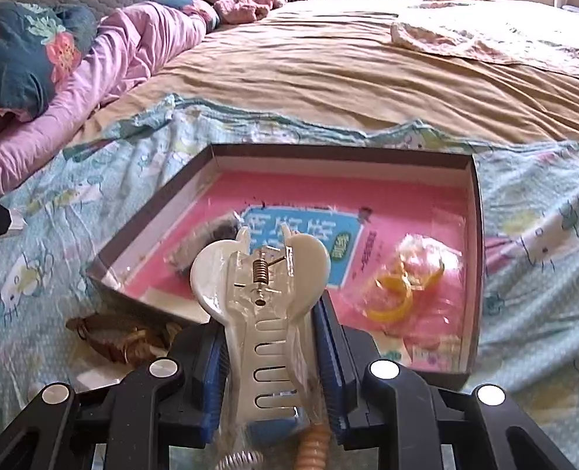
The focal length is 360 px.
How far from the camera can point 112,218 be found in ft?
1.32

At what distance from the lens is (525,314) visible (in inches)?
8.44

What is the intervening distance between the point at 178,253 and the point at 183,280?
0.03 m

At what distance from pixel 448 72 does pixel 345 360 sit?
25.62 inches

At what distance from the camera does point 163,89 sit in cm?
80.7

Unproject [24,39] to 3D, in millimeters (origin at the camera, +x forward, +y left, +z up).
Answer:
(472, 508, 370)

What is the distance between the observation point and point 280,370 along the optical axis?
9.1 cm

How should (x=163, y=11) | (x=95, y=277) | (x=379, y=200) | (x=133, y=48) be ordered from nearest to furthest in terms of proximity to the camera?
(x=95, y=277), (x=379, y=200), (x=133, y=48), (x=163, y=11)

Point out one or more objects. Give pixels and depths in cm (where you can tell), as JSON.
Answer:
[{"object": "shallow brown box", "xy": [475, 237], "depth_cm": 25.4}, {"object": "orange spiral hair tie", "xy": [312, 462]}]

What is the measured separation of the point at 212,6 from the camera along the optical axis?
1.43m

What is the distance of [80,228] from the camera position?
40.7 cm

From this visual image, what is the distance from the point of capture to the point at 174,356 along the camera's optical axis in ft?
0.29

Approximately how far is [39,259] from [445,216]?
17.86 inches

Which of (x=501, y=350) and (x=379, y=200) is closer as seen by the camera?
(x=501, y=350)

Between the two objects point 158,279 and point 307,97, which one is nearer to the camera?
point 158,279

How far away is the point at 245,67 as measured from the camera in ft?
2.58

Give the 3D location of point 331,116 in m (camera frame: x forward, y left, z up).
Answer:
(0.514, -0.065, 0.177)

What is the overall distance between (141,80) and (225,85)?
1.281ft
